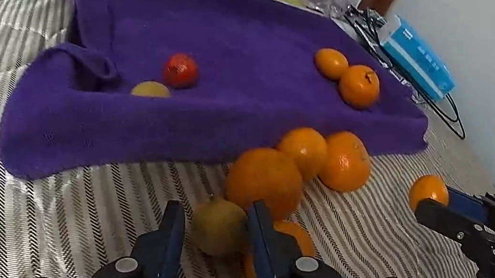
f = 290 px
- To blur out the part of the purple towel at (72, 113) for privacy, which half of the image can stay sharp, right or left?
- right
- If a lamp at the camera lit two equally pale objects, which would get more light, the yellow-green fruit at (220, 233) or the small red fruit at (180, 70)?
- the yellow-green fruit
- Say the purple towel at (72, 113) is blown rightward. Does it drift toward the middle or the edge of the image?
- the middle
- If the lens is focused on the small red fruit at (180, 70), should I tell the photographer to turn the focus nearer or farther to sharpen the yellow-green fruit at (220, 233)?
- nearer
